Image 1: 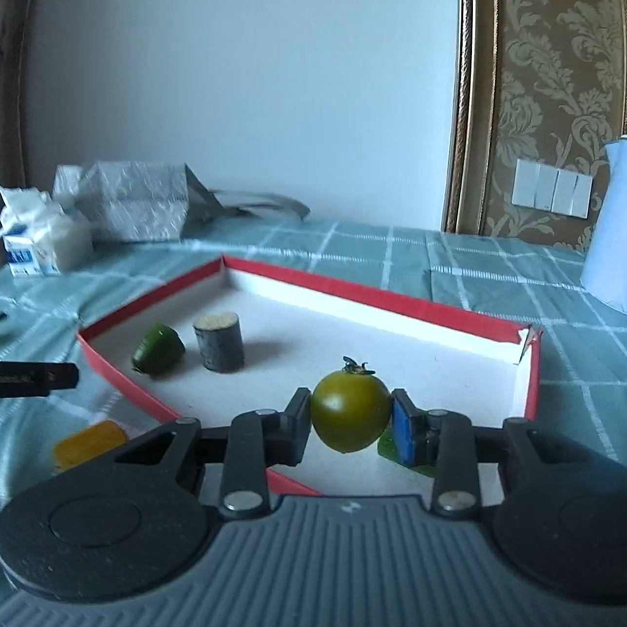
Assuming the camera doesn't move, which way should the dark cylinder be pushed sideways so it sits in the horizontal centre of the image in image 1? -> right
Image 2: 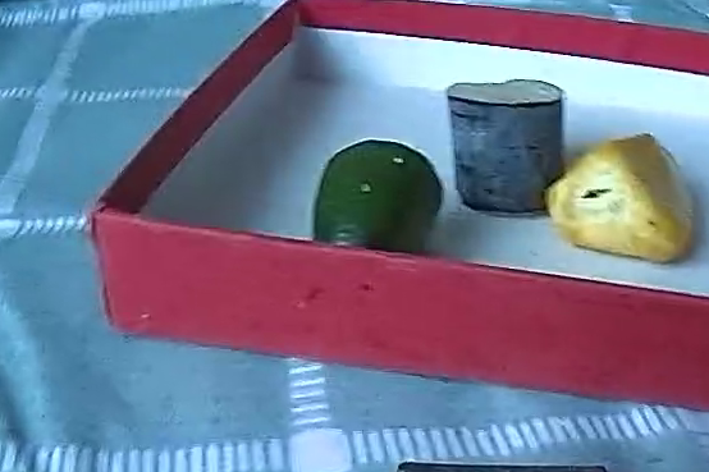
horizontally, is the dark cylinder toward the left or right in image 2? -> right
